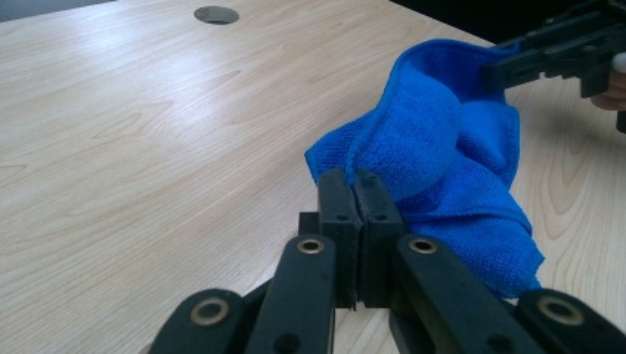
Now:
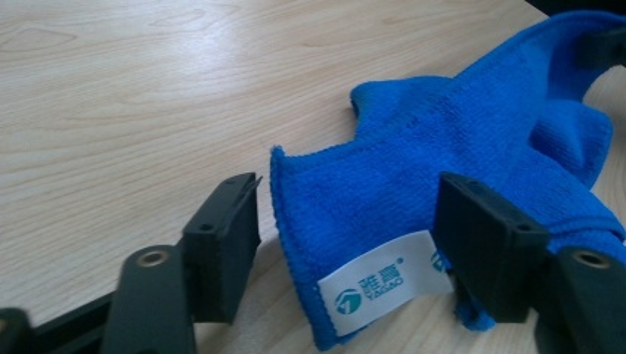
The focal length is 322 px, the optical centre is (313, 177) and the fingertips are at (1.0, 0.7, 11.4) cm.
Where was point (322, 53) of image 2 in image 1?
[249, 127]
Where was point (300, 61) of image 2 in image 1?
[227, 140]
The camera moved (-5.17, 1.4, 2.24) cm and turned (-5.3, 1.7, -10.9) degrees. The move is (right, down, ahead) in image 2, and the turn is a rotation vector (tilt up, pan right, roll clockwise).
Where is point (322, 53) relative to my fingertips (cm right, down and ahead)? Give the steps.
Match in image 1: (249, 127)
Lens distortion: small
With the camera's turn undone = (249, 127) rotated by (5.3, -1.7, 10.9) degrees = (251, 83)
Parallax in x = 251 − 322 = -71 px
Pixels from centre = 251 − 313 = -62 px
Depth = (focal length × move right − pixels from centre × move ahead) ÷ parallax = (322 × (-5.17) − (-62) × 2.24) ÷ (-71) = (-1664.74 − (-138.88)) ÷ (-71) = -1525.86 ÷ (-71) = 21.5 cm
Right of the camera = (x − centre x) × depth ÷ focal length = (322 − 313) × 21.5 ÷ 322 = 0.6 cm
Down from the camera = (y − centre y) × depth ÷ focal length = (53 − 177) × 21.5 ÷ 322 = -8.3 cm
Offset = (right, down, depth) − fingertips = (0.6, -8.3, 21.5) − (1.0, 0.7, 11.4) = (-0.4, -9.0, 10.1) cm
Is that point where the fingertips would close? no
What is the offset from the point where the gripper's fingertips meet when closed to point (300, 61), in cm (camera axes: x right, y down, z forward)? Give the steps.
Match in image 1: (227, 140)
Lens distortion: small
With the camera's turn undone = (227, 140) rotated by (5.3, -1.7, 10.9) degrees = (227, 92)
Parallax in x = 227 − 300 = -73 px
Pixels from centre = 227 − 313 = -86 px
Depth = (focal length × move right − pixels from centre × move ahead) ÷ parallax = (322 × (-5.17) − (-86) × 2.24) ÷ (-73) = (-1664.74 − (-192.64)) ÷ (-73) = -1472.1 ÷ (-73) = 20.2 cm
Right of the camera = (x − centre x) × depth ÷ focal length = (300 − 313) × 20.2 ÷ 322 = -0.8 cm
Down from the camera = (y − centre y) × depth ÷ focal length = (61 − 177) × 20.2 ÷ 322 = -7.3 cm
Offset = (right, down, depth) − fingertips = (-0.8, -7.3, 20.2) − (1.0, 0.7, 11.4) = (-1.8, -8.0, 8.8) cm
Is that point where the fingertips would close? no
